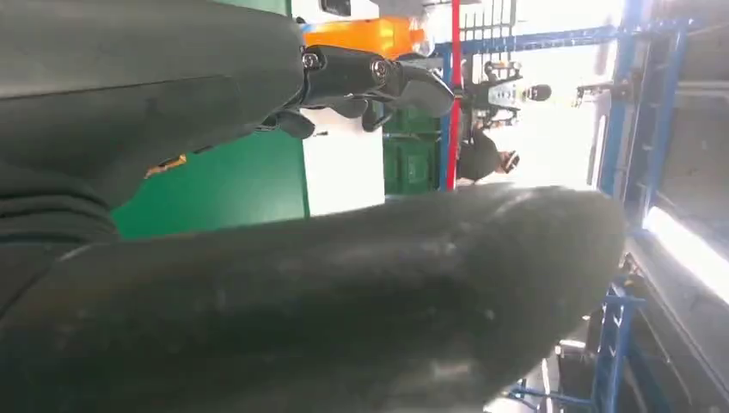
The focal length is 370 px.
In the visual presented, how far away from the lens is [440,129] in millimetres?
2547

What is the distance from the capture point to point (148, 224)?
0.479 m

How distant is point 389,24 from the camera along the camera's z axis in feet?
1.839

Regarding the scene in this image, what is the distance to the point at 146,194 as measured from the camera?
0.476 metres

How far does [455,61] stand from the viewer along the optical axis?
217.0 centimetres

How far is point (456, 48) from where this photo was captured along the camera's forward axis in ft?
6.949

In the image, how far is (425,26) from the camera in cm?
58.6
